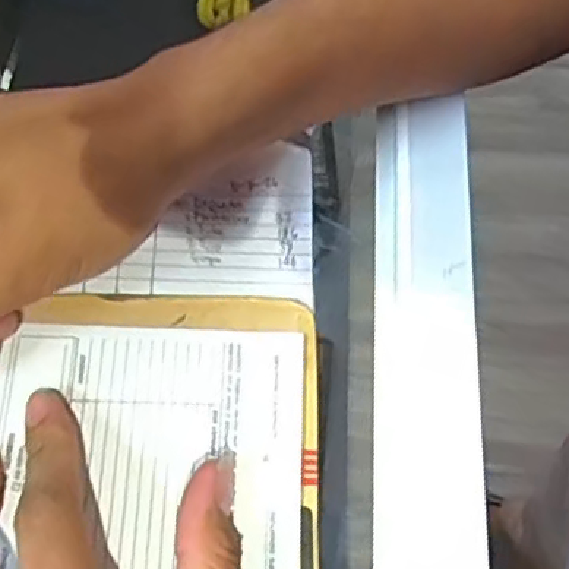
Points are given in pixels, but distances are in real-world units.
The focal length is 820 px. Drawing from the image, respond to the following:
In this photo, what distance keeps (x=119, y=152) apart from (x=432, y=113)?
14.6cm

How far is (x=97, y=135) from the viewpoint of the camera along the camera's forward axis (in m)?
0.26

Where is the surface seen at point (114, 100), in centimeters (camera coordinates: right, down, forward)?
(-5.6, -6.1, 26.7)

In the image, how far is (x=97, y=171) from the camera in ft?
0.86

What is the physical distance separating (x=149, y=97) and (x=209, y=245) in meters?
0.07

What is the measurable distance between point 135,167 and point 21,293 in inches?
2.15

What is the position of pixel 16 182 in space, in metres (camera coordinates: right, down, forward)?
(-0.082, -0.031, 0.249)

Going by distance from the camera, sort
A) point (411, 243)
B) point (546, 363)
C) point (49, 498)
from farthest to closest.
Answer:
point (546, 363)
point (411, 243)
point (49, 498)

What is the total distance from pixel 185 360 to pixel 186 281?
32 millimetres

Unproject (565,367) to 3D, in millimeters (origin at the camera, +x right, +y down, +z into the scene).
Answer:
(470, 138, 1387)

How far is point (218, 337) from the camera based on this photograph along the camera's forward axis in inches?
12.17

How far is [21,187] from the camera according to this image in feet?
0.82

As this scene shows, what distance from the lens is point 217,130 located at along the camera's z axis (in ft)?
0.94

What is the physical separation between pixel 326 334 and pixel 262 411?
9.83 inches

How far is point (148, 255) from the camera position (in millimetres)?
323

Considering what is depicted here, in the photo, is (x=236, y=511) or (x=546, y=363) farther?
(x=546, y=363)

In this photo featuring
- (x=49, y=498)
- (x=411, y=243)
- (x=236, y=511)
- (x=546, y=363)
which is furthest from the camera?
(x=546, y=363)

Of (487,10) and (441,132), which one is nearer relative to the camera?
(487,10)

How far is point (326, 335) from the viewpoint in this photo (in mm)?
548

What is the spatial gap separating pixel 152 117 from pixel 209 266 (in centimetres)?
7.3

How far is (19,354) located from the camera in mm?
304

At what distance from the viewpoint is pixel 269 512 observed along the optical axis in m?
0.29

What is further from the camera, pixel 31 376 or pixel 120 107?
pixel 31 376
